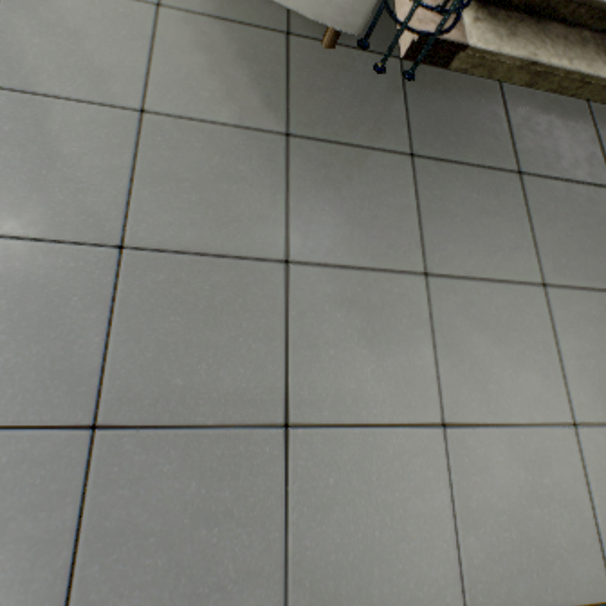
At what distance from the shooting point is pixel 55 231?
1724 millimetres

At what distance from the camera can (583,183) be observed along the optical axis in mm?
2371

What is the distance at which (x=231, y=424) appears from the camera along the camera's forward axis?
5.55ft

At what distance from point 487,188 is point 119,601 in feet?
5.78

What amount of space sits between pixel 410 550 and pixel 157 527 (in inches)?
26.7

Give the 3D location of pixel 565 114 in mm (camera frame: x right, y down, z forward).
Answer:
(1234, -885, 2491)

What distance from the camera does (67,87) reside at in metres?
1.87

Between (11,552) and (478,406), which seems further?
(478,406)

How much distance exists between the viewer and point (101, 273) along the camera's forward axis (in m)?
1.72

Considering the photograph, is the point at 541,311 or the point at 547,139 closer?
the point at 541,311

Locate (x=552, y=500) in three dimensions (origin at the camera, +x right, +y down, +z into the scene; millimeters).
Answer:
(790, 599, 1868)

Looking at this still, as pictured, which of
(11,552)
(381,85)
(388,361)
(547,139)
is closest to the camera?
(11,552)

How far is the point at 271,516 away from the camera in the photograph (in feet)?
5.40

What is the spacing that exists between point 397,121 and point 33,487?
5.48 ft

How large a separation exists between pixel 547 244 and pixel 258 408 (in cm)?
130

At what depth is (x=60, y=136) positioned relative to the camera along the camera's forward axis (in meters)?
1.82

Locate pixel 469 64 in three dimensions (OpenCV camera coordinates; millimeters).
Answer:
(739, -1058, 2348)

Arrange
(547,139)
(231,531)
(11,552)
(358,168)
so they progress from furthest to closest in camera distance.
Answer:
(547,139) → (358,168) → (231,531) → (11,552)

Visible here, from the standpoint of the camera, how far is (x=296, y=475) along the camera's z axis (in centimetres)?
169

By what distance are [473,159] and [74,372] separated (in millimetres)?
1616

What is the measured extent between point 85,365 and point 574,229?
6.09ft

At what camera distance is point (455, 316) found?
1986 mm

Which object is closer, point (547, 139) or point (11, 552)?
point (11, 552)
